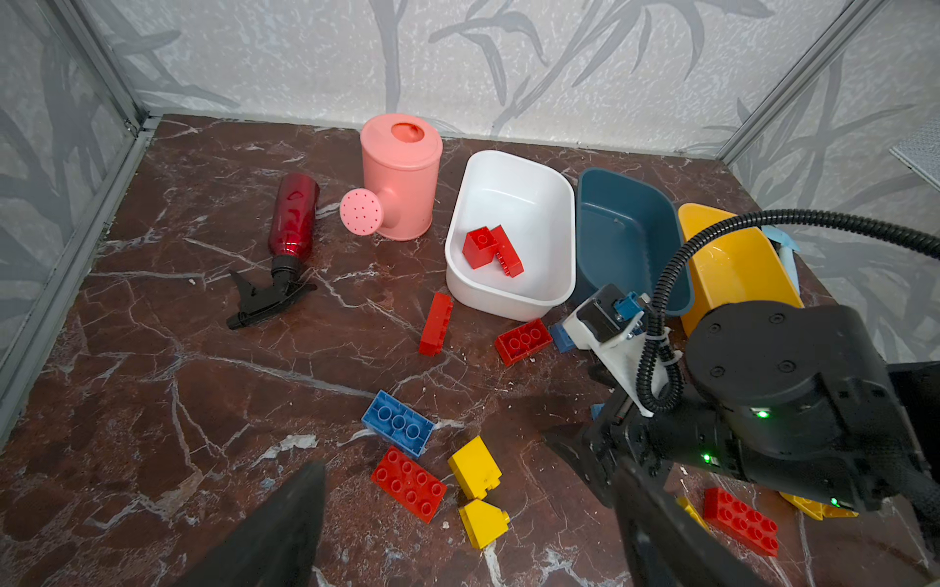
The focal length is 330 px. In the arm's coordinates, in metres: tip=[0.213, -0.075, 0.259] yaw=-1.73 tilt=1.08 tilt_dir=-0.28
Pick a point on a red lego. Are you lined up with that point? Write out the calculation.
Red lego: at (399, 475)
Spot straight below the gripper: (406, 519)
Gap right in the image ≈ -0.009 m
Gap up in the image ≈ 0.031 m
Image right, in the arm's axes = (cos(yaw), sin(yaw)) = (cos(-1.73), sin(-1.73)) = (-0.159, -0.987)
Image up, in the arm's axes = (-sin(yaw), cos(yaw)) = (0.987, -0.159)
Move = gap right * image right + gap up * image up = -0.009 * (-0.159, -0.987) + 0.031 * (0.987, -0.159) = (0.032, 0.004) m
Target = tip + move = (0.213, -0.075) + (0.032, 0.004) = (0.245, -0.071) m
Length of the move = sqrt(0.032^2 + 0.004^2) = 0.032 m
Lined up (within 0.02 m)? 0.032 >= 0.02, so no
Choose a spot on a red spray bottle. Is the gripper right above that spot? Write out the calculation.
Red spray bottle: at (266, 302)
Spot straight below the gripper: (406, 519)
Gap right in the image ≈ -0.165 m
Gap up in the image ≈ 0.180 m
Image right, in the arm's axes = (cos(yaw), sin(yaw)) = (cos(-1.73), sin(-1.73)) = (-0.159, -0.987)
Image up, in the arm's axes = (-sin(yaw), cos(yaw)) = (0.987, -0.159)
Move = gap right * image right + gap up * image up = -0.165 * (-0.159, -0.987) + 0.180 * (0.987, -0.159) = (0.204, 0.134) m
Target = tip + move = (0.213, -0.075) + (0.204, 0.134) = (0.417, 0.059) m
Length of the move = sqrt(0.204^2 + 0.134^2) = 0.244 m
Lined up (within 0.02 m)? 0.244 >= 0.02, so no
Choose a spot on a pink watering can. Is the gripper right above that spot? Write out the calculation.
Pink watering can: at (393, 209)
Spot straight below the gripper: (406, 519)
Gap right in the image ≈ -0.046 m
Gap up in the image ≈ 0.289 m
Image right, in the arm's axes = (cos(yaw), sin(yaw)) = (cos(-1.73), sin(-1.73)) = (-0.159, -0.987)
Image up, in the arm's axes = (-sin(yaw), cos(yaw)) = (0.987, -0.159)
Move = gap right * image right + gap up * image up = -0.046 * (-0.159, -0.987) + 0.289 * (0.987, -0.159) = (0.293, -0.001) m
Target = tip + move = (0.213, -0.075) + (0.293, -0.001) = (0.506, -0.076) m
Length of the move = sqrt(0.293^2 + (-0.001)^2) = 0.293 m
Lined up (within 0.02 m)? 0.293 >= 0.02, so no
